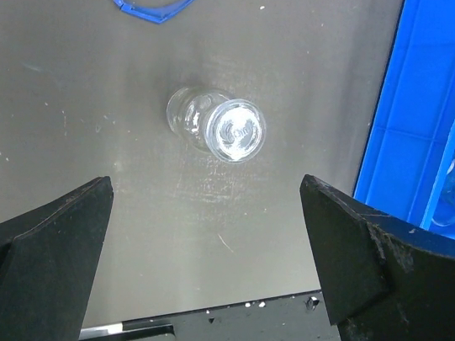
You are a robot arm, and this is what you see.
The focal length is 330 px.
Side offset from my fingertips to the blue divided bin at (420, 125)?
Right by 19.3 centimeters.
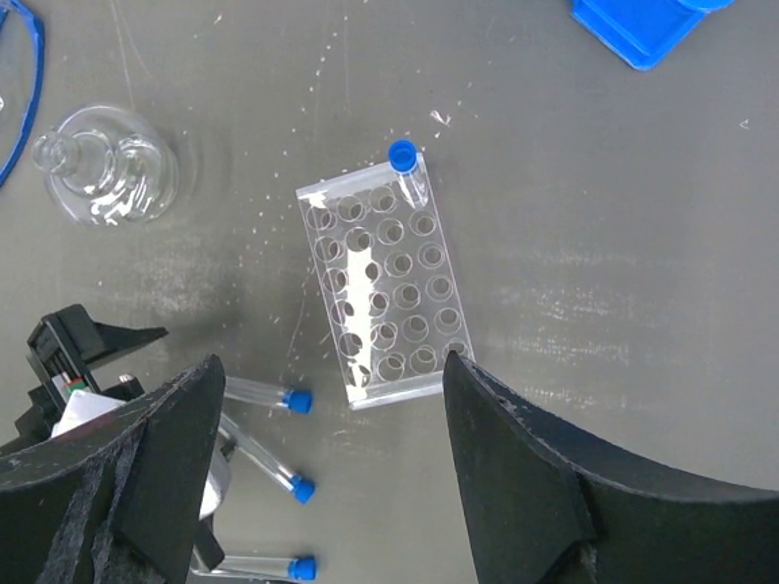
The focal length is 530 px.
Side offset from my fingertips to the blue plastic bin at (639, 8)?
Right by 14.9 centimeters.
